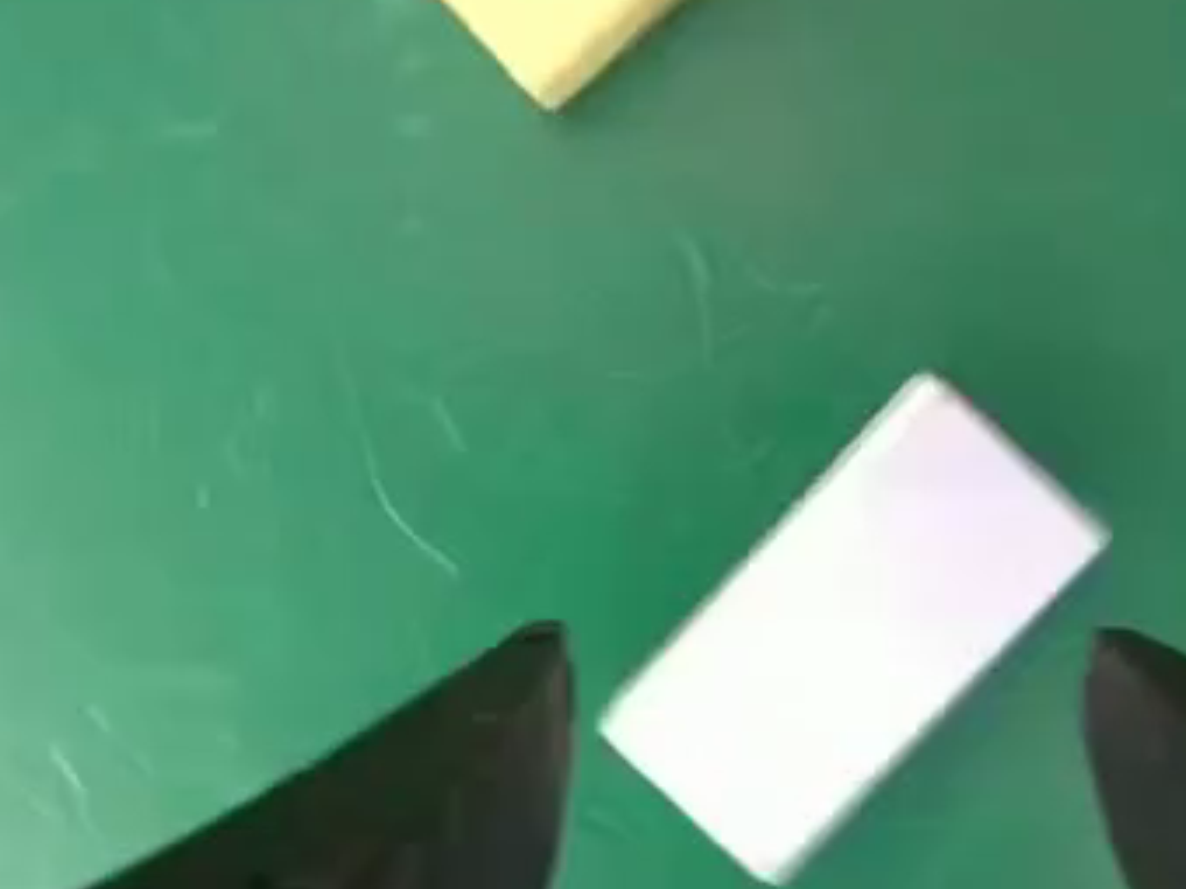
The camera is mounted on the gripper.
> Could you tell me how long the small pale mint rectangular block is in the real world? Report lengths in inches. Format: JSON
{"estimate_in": 2.4}
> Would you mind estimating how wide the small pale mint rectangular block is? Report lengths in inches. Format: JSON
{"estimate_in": 1.2}
